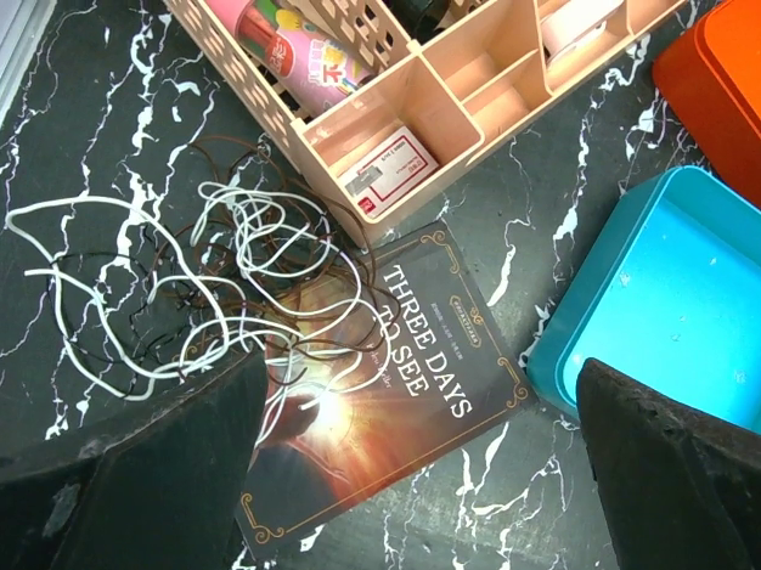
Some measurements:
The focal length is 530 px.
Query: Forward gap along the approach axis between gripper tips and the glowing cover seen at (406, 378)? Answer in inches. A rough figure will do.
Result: 4 inches
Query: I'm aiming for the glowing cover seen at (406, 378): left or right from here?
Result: left
